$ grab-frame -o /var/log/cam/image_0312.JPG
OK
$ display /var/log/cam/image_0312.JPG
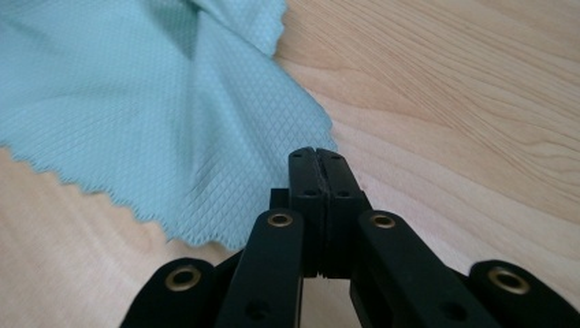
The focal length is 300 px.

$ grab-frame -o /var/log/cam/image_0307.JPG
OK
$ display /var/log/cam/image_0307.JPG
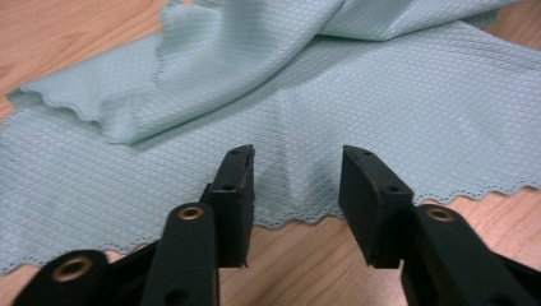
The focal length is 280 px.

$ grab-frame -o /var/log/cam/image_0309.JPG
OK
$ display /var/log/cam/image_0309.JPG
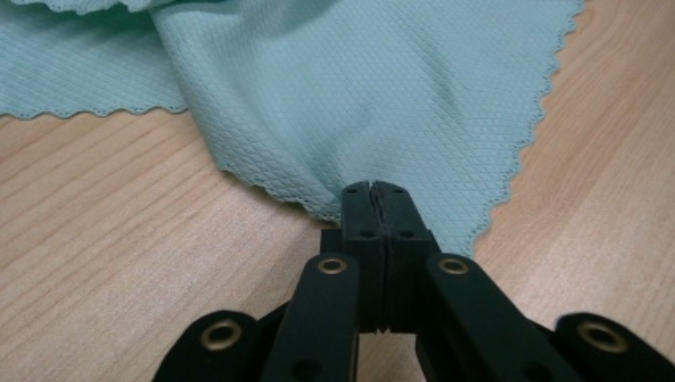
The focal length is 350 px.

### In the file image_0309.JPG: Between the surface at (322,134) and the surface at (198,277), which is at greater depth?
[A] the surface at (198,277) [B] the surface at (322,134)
B

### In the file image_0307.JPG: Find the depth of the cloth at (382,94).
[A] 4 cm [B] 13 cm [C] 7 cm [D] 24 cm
B

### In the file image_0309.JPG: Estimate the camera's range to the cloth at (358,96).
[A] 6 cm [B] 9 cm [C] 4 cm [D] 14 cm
D

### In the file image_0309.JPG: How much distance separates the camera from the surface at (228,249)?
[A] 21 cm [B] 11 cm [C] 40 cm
B

